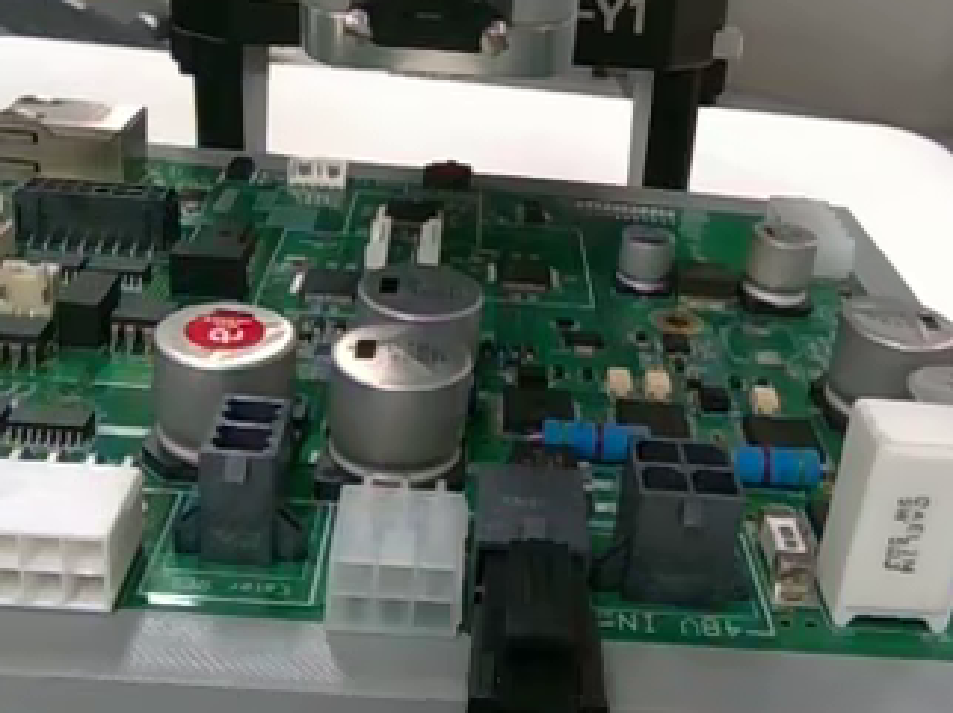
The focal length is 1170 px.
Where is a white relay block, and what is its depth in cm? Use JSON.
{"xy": [907, 510], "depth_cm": 12.2}
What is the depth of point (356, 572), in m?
0.120
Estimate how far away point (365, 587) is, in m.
0.120
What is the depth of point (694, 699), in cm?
11.5
